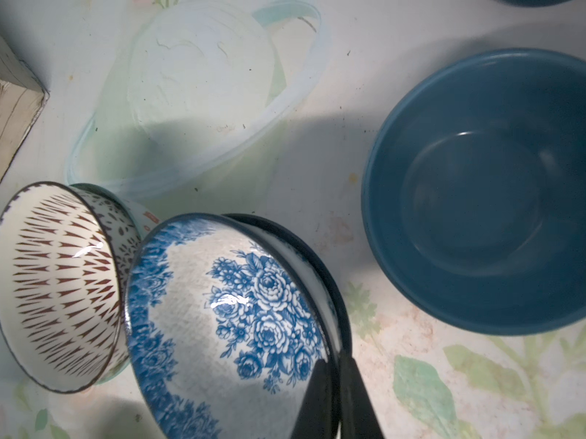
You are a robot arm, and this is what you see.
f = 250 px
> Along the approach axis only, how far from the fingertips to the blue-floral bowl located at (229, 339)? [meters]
0.035 m
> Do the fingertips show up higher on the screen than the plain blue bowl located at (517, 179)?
no
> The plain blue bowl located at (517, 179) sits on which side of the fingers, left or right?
right
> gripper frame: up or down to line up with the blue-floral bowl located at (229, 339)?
down
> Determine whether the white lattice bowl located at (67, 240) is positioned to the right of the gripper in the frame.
no
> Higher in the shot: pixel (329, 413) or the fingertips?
the fingertips
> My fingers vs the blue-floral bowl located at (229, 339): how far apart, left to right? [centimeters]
5.6 cm left
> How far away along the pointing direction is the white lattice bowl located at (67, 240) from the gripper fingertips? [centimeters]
8.6 cm
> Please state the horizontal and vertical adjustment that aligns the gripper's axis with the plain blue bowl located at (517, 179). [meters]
0.107 m right, 0.047 m up
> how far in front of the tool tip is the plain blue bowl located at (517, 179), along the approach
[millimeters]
75 mm
